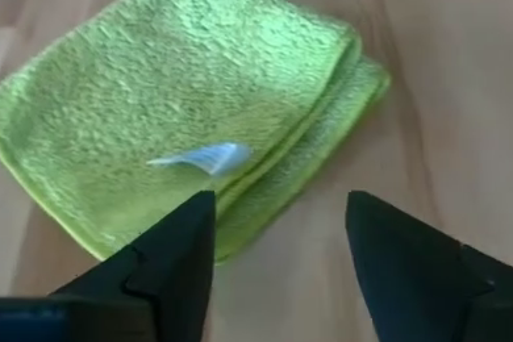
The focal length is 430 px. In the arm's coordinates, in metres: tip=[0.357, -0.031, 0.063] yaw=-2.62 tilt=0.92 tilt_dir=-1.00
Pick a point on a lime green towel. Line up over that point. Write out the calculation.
Lime green towel: at (203, 66)
Where the gripper would land: (286, 285)
Gap right in the picture ≈ -0.039 m
Gap up in the picture ≈ 0.112 m
Picture right, in the arm's axes = (cos(yaw), sin(yaw)) = (cos(-2.62), sin(-2.62)) = (-0.867, -0.498)
Picture up, in the arm's axes = (-sin(yaw), cos(yaw)) = (0.498, -0.867)
Move = gap right · picture right + gap up · picture up = -0.039 · (-0.867, -0.498) + 0.112 · (0.498, -0.867) = (0.090, -0.078) m
Goal = tip + move = (0.357, -0.031) + (0.090, -0.078) = (0.447, -0.109) m
Length of the move = √(0.090² + (-0.078)²) = 0.119 m
Lined up before moving (within 0.02 m)? 0.119 ≥ 0.02, so no
